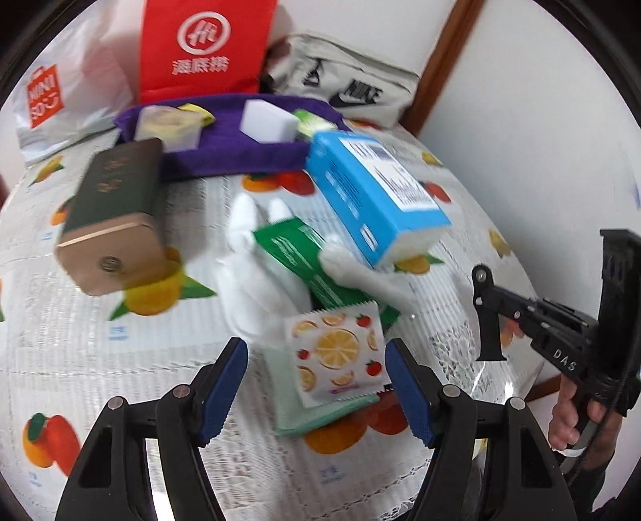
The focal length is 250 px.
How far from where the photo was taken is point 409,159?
1.353 feet

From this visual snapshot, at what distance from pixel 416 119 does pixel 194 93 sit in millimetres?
637

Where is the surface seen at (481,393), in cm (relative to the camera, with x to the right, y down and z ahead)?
(15.9, 11.1, 17.9)

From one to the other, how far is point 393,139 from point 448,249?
0.32 m

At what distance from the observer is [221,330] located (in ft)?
0.52

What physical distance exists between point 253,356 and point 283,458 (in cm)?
7.1

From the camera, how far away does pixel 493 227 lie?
1.246 ft

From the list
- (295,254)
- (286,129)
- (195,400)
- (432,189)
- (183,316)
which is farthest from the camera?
(432,189)

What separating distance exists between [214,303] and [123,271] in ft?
0.24

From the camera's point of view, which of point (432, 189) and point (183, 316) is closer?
point (183, 316)

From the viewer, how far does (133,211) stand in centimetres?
11.6

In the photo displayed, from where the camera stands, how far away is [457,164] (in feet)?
1.84

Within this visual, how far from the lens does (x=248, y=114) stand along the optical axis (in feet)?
0.89

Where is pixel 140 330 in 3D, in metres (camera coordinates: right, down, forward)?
(-0.122, 0.037, 0.137)

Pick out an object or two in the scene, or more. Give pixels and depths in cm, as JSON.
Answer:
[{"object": "blue tissue pack", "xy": [373, 192], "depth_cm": 19.7}, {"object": "tablecloth", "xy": [120, 341], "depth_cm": 12.7}, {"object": "fruit-print packet", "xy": [341, 353], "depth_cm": 15.3}]

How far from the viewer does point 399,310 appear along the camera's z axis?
0.634 ft

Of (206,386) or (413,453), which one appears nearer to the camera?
(206,386)

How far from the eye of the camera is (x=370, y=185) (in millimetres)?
201
